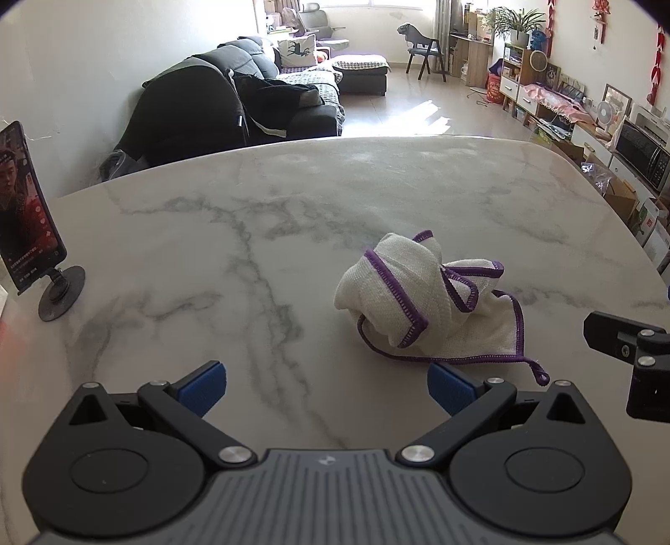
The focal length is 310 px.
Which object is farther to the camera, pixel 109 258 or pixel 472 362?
pixel 109 258

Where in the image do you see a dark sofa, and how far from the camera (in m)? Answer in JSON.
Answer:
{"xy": [235, 97], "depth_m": 0.847}

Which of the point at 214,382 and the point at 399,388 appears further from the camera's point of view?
the point at 399,388

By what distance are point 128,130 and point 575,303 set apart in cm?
124.4

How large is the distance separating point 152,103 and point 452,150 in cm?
99.7

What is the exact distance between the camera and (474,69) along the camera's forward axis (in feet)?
9.66

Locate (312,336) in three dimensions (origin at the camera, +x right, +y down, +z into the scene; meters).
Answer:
(-0.010, 0.034, 0.219)

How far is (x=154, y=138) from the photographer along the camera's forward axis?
2.822ft

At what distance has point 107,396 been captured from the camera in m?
0.07

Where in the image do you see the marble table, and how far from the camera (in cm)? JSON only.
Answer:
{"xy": [293, 201], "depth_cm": 32.4}

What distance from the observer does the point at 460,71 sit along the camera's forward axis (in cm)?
328.6

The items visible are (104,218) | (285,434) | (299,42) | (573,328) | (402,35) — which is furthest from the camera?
(402,35)

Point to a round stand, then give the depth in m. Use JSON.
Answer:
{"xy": [61, 296], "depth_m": 0.261}

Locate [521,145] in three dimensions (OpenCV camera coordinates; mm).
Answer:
(324, -239, 404)

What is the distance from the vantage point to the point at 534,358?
0.19 m

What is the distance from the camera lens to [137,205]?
1.190 ft

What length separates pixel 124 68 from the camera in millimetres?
809

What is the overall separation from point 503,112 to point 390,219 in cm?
340.3

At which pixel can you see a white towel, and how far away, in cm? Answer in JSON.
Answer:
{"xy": [423, 302], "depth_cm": 15.6}

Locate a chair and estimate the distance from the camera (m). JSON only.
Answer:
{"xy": [423, 50], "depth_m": 3.035}

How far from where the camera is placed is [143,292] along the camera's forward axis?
25.8 centimetres

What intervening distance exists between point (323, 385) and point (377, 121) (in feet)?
8.48
